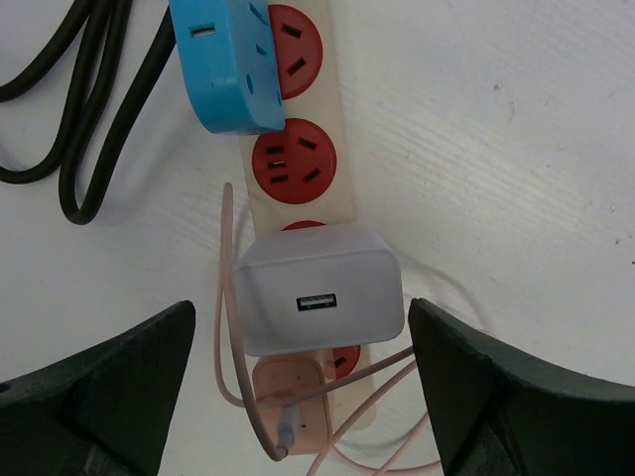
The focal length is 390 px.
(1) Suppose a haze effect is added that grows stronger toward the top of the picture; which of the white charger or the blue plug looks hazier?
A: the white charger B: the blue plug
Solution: B
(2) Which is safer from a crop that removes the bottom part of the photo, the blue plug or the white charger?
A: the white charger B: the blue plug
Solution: B
